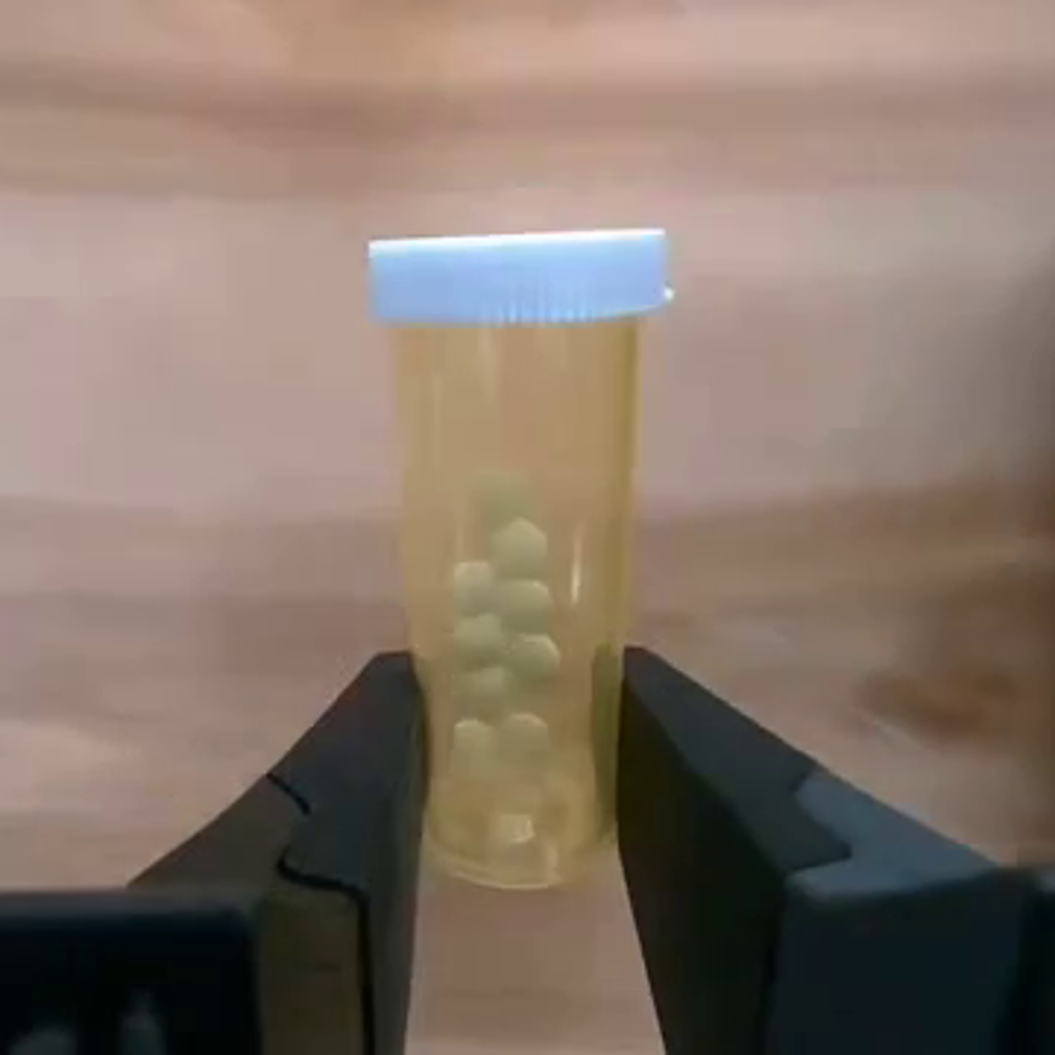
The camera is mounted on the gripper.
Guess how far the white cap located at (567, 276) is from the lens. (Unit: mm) 83 mm
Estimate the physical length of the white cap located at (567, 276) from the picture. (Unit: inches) 1.1 in
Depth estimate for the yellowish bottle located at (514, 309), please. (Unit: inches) 3.3 in
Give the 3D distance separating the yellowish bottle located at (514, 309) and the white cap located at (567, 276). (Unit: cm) 0.5 cm
